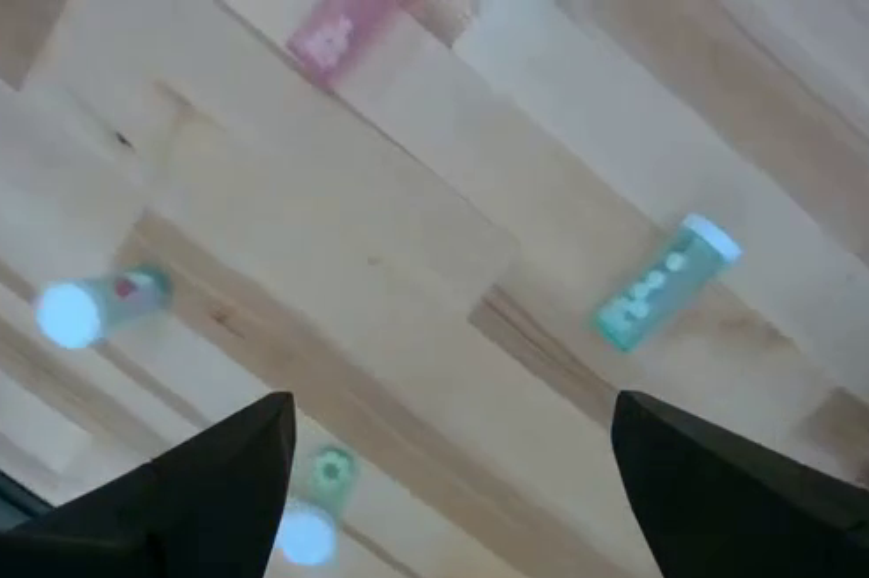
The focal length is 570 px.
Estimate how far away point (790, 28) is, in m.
0.225
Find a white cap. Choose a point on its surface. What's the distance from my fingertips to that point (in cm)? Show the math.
Where the fingertips would meet: pixel (458, 416), depth ≈ 10.9 cm
White cap: pixel (69, 315), depth ≈ 21.8 cm
Ahead = object depth - fingertip depth = 21.8 - 10.9 = 10.9 cm
Right of the fingertips ≈ -13.9 cm
Down from the fingertips ≈ -2.0 cm
Straight-line distance = √(ahead² + right² + down²) = √(10.9² + (-13.9)² + (-2.0)²) = 17.8 cm
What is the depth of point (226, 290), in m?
0.275
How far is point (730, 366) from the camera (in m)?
0.264
